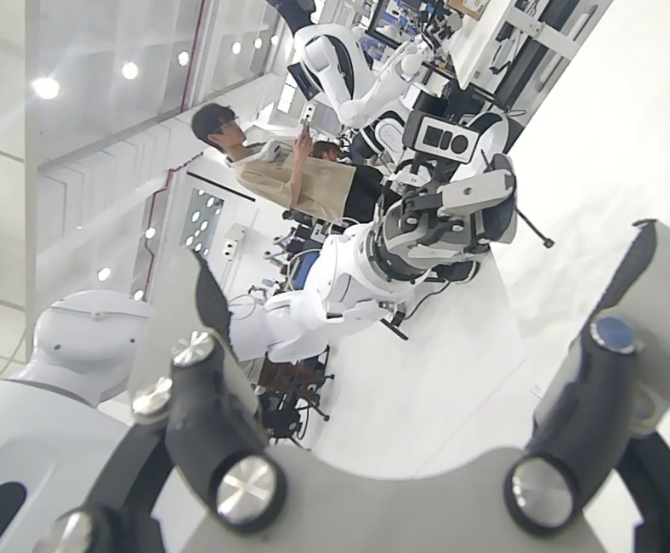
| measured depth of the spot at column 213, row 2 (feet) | 15.5 |
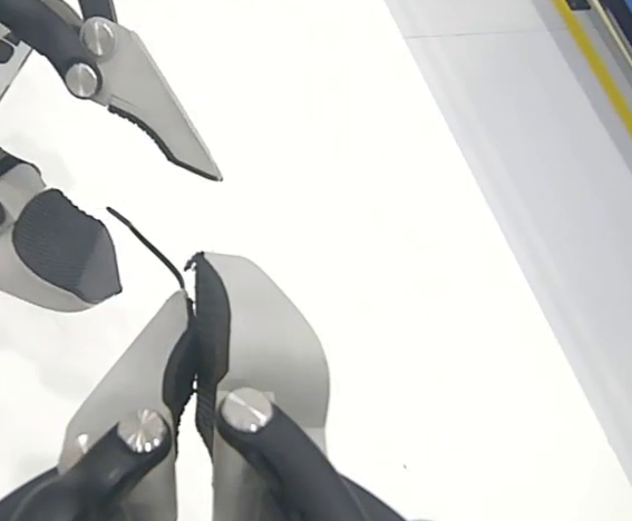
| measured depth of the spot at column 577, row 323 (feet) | 5.2 |
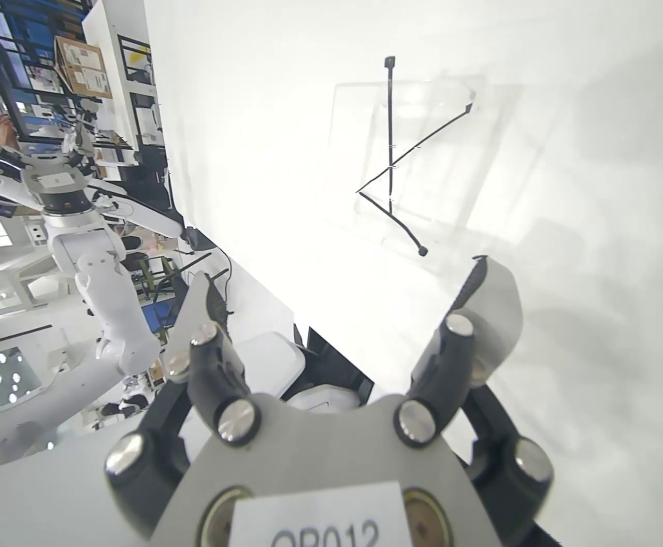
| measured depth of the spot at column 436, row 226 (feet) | 0.6 |
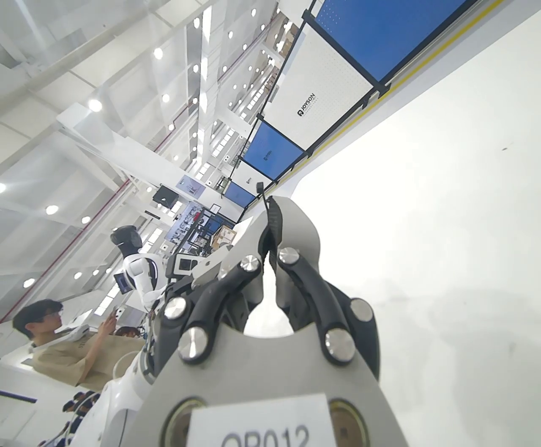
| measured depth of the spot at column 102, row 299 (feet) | 15.9 |
